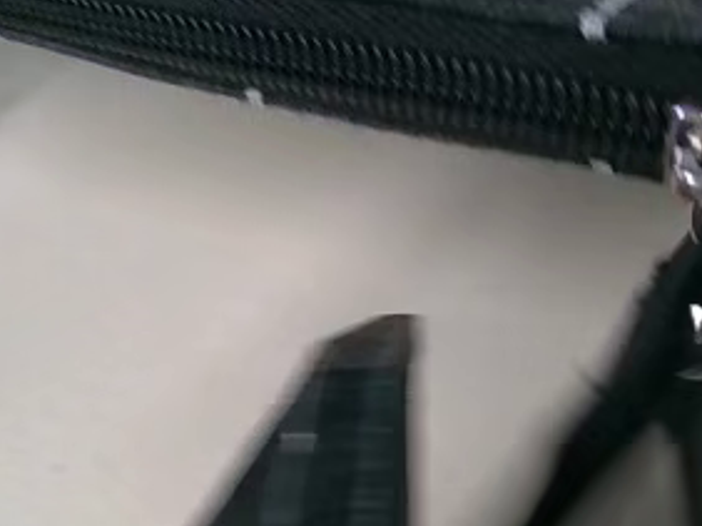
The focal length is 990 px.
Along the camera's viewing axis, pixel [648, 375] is 0.096 m out.
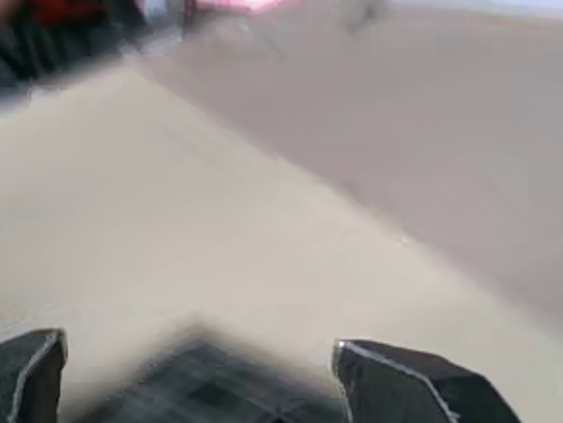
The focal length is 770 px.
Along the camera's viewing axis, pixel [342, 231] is 0.410 m out.
